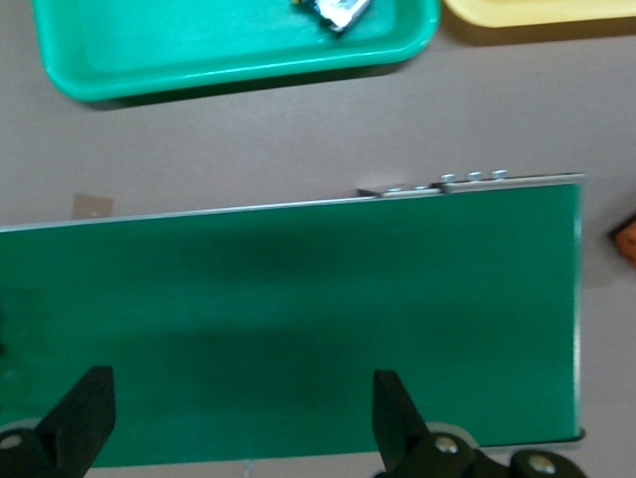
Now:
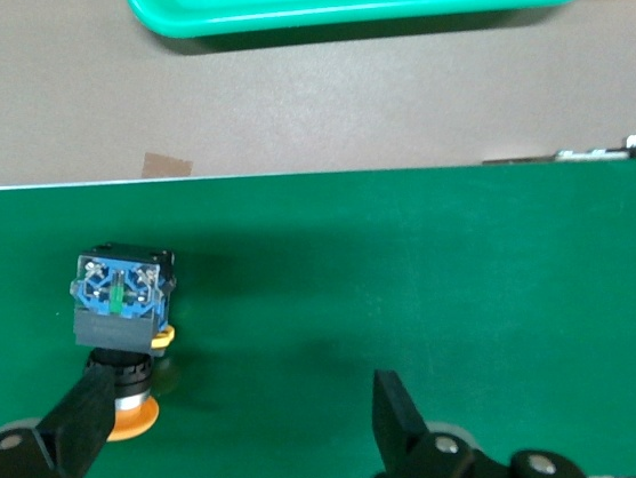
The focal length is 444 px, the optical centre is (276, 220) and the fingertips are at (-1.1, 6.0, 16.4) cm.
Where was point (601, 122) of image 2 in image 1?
[453, 152]
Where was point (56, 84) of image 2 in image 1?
out of view
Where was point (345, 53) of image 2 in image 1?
[235, 103]
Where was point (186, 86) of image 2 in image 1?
[105, 136]
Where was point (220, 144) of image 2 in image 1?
[136, 183]
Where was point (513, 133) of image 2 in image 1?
[380, 164]
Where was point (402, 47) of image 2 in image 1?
[282, 96]
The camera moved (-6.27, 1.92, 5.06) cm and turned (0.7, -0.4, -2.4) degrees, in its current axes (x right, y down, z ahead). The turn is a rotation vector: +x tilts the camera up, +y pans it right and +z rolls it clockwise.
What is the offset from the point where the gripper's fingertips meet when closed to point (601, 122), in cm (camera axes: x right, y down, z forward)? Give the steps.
In image 1: (453, 152)
Lens distortion: small
With the camera's turn undone = (453, 152) rotated by (-0.7, 0.4, 2.4) degrees = (459, 165)
Disparity in x = 459 - 601 = -142 px
Pixels from centre = 459 - 276 = 183 px
Depth = (focal length * move right - pixels from centre * move ahead) / disparity = (444 * (-6.27) - 183 * 5.06) / (-142) = (-2783.88 - 925.98) / (-142) = -3709.86 / (-142) = 26.1 cm
Right of the camera: about 19.3 cm
Down from the camera: about -5.8 cm
From the fingertips = (right, down, depth) - fingertips = (19.3, -5.8, 26.1) - (-1.1, 6.0, 16.4) = (20.4, -11.8, 9.7) cm
Between the fingers? no
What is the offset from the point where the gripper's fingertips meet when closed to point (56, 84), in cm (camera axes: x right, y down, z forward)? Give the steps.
In image 1: out of view, so can't triangulate
Depth: about 26.4 cm
Right of the camera: about -13.3 cm
Down from the camera: about -8.2 cm
From the fingertips = (right, down, depth) - fingertips = (-13.3, -8.2, 26.4) - (-1.1, 6.0, 16.4) = (-12.2, -14.2, 10.0) cm
Between the fingers? no
